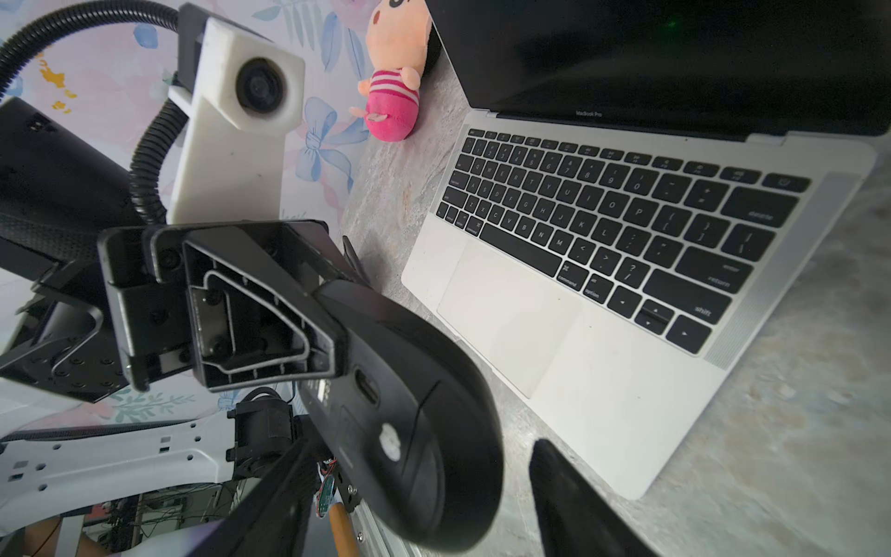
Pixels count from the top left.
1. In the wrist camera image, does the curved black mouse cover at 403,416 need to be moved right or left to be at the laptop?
right
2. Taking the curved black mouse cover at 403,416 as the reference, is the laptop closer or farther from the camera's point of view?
farther
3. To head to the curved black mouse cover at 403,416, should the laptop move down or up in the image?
down
